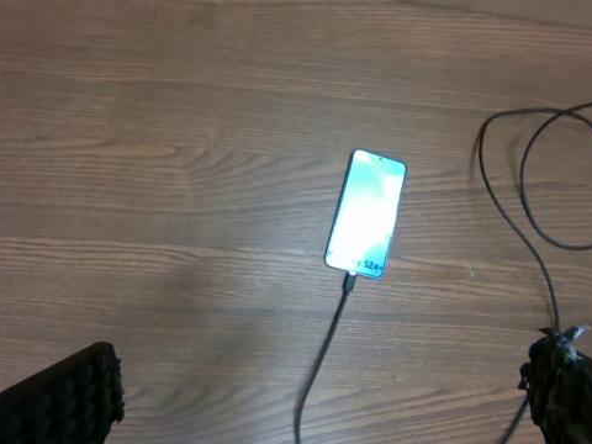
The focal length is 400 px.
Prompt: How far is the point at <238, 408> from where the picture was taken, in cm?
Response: ~46.2 cm

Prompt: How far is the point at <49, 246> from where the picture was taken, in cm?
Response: ~47.1 cm

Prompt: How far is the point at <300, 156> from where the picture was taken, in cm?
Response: ~52.2 cm

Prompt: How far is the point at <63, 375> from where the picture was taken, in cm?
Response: ~7.5 cm

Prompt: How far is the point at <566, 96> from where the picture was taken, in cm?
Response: ~58.4 cm

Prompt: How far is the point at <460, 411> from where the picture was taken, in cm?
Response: ~48.8 cm

